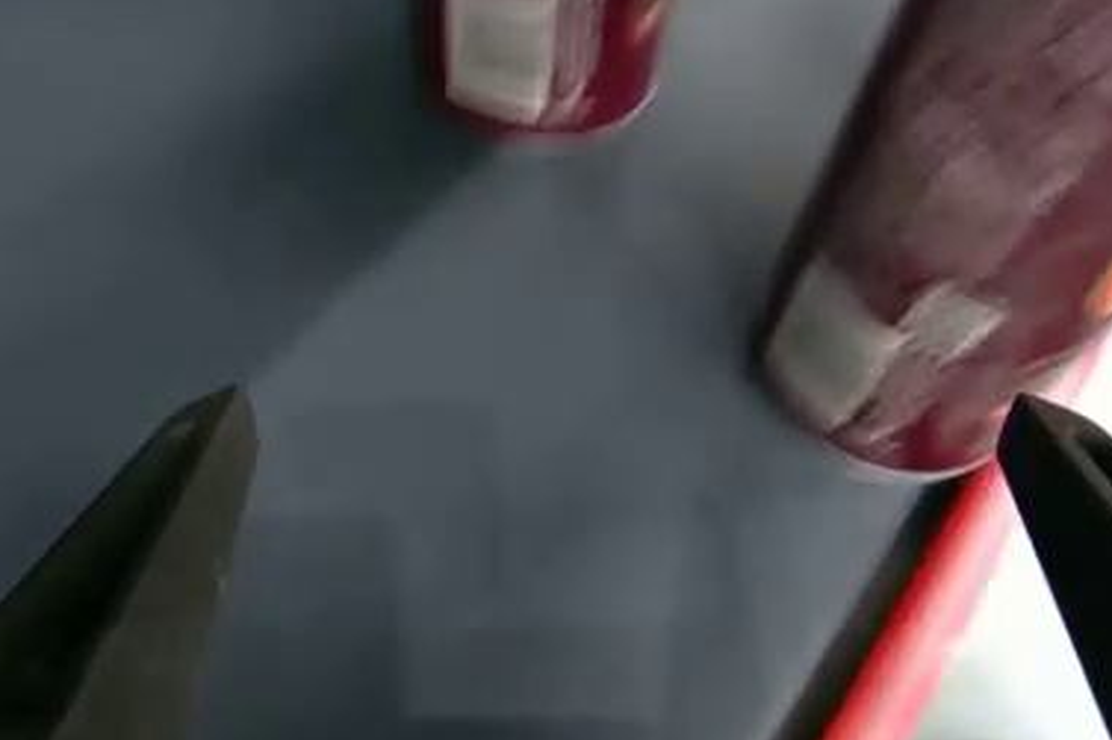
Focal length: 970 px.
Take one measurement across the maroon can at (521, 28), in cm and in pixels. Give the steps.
Physical size ≈ 5.6 cm
Opposite edges: (432, 28), (662, 28)
Size in pixels = 662 − 432 = 230 px
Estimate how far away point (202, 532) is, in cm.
10.6
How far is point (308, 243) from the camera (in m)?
0.236
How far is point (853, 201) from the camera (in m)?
0.169
